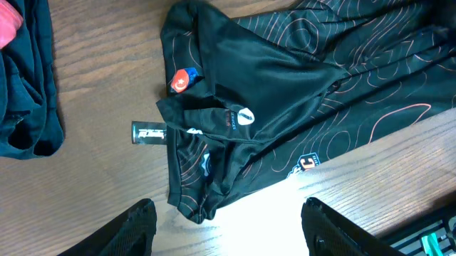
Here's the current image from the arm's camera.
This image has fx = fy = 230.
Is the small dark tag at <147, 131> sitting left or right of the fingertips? It's left for the small dark tag at <147, 131>.
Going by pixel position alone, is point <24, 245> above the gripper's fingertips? No.
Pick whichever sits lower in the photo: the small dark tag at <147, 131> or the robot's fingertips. In the photo, the robot's fingertips appear lower than the small dark tag at <147, 131>.
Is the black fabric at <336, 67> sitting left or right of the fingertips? It's right for the black fabric at <336, 67>.
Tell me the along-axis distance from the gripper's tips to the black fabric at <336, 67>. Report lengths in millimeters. Roughly 234 millimeters.
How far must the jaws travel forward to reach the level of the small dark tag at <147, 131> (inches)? The small dark tag at <147, 131> is 8.2 inches ahead.
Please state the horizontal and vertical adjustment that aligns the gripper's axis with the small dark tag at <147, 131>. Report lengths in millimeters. The alignment correction needed for the small dark tag at <147, 131> in the tool frame is 111 millimeters left and 70 millimeters down.
